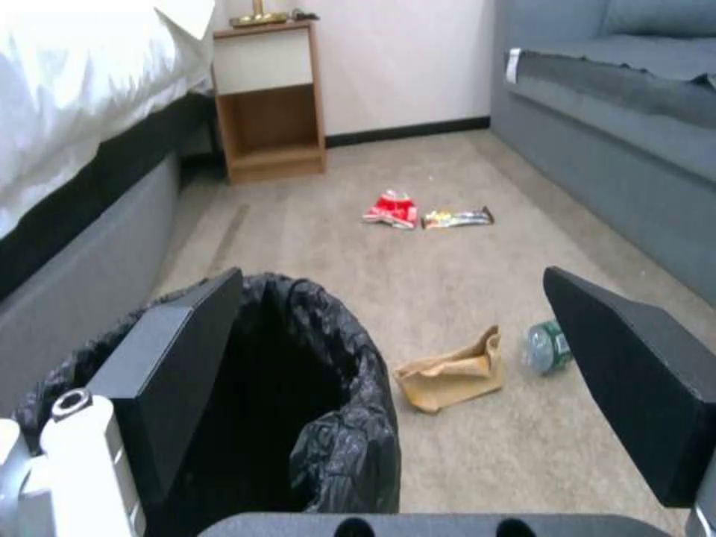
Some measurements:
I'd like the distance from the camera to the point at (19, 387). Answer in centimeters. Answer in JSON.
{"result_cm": 57.0}
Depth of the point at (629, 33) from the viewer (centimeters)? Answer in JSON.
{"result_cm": 136.3}
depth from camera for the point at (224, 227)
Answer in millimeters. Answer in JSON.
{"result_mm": 1211}
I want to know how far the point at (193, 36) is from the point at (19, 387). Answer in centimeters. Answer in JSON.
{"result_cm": 88.1}
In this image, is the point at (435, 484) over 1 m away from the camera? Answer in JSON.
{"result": false}
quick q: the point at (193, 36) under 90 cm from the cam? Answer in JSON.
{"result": false}
